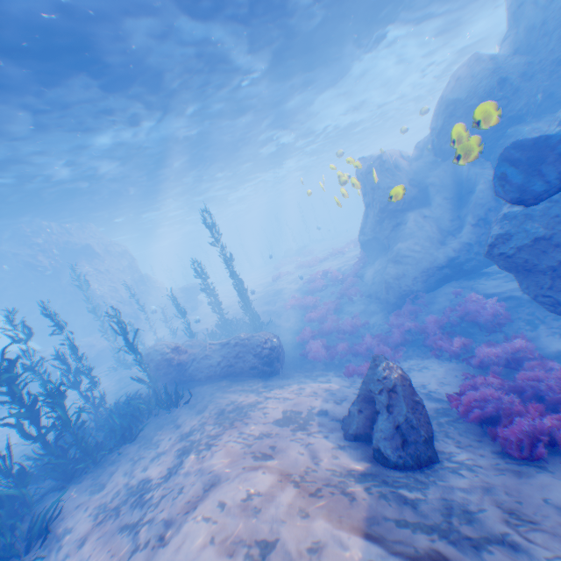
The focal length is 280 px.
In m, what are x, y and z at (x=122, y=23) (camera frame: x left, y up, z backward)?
(5.23, 8.51, -9.27)

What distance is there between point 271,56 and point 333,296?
47.0 feet

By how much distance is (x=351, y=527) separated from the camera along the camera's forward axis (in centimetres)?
373

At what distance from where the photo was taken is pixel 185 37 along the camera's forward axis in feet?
35.7

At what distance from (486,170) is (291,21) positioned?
11.6 m

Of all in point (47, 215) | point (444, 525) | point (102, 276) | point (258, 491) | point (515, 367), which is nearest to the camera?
point (444, 525)

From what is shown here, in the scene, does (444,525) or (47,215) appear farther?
(47,215)

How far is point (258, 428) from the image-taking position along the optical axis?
740 cm

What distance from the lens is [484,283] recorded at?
12562mm

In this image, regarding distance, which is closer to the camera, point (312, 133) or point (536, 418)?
point (536, 418)

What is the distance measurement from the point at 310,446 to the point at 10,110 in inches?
624

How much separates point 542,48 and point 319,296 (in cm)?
1651

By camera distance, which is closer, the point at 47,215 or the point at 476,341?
the point at 476,341

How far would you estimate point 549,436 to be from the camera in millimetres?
5250

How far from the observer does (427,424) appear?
5.87 metres

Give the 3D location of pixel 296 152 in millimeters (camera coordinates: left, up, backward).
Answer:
(-1996, 15809, -34531)

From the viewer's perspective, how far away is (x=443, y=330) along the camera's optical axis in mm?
11953

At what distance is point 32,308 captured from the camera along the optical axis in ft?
84.1

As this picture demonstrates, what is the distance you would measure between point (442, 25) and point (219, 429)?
26272 mm

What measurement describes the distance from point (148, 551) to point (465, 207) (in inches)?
658

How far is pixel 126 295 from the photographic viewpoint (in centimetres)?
2617

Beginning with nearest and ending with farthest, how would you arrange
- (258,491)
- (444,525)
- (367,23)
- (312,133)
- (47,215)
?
(444,525) < (258,491) < (367,23) < (47,215) < (312,133)

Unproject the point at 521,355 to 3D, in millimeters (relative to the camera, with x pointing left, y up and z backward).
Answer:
(-7580, -2361, -8836)
